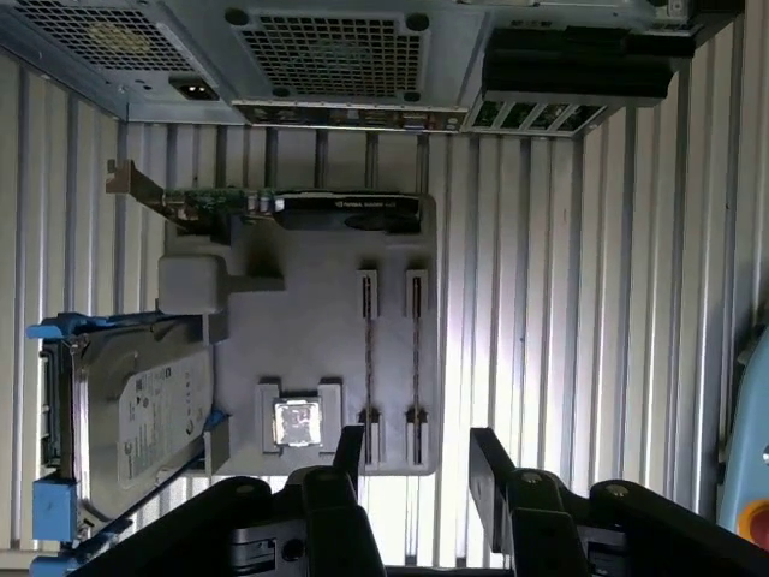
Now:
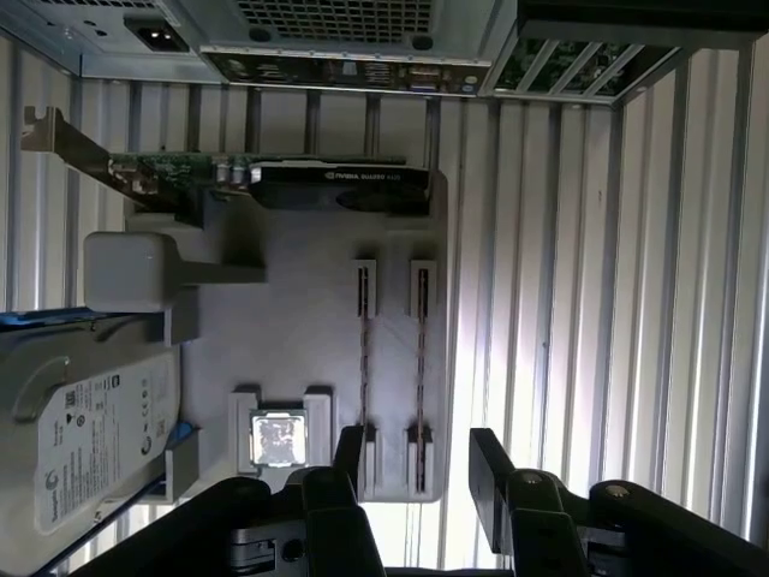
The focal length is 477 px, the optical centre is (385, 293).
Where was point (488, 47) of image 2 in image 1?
[464, 99]
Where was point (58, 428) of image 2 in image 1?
[131, 407]
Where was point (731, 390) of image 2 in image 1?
[680, 375]
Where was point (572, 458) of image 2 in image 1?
[547, 435]
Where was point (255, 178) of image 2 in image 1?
[279, 207]
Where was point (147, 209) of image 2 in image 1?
[187, 231]
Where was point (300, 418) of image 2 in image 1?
[316, 405]
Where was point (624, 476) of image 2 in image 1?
[591, 450]
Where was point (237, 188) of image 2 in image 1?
[263, 214]
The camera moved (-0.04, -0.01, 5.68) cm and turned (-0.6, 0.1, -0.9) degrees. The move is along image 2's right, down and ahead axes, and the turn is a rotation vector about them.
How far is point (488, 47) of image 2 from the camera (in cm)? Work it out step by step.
Same point in image 1: (464, 99)
Lens distortion: small
With the camera's turn undone = (464, 99) rotated by (0.6, -0.1, 0.9) degrees = (467, 94)
Shift in y = 94 - 47 = 47 px
Pixels from centre = 94 - 293 = -199 px
Depth = (focal length * move down - pixels from centre * move ahead) / shift = (477 * (-0.01) - (-199) * 5.68) / 47 = (-4.77 - (-1130.32)) / 47 = 1125.55 / 47 = 23.9 cm
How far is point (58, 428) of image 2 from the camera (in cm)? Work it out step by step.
Same point in image 1: (131, 407)
Lens distortion: small
With the camera's turn undone = (131, 407) rotated by (0.6, -0.1, 0.9) degrees = (129, 398)
Shift in x = 129 - 58 = 71 px
Pixels from centre = 129 - 385 = -256 px
Depth = (focal length * move right - pixels from centre * move ahead) / shift = (477 * (-0.04) - (-256) * 5.68) / 71 = (-19.08 - (-1454.08)) / 71 = 1435 / 71 = 20.2 cm
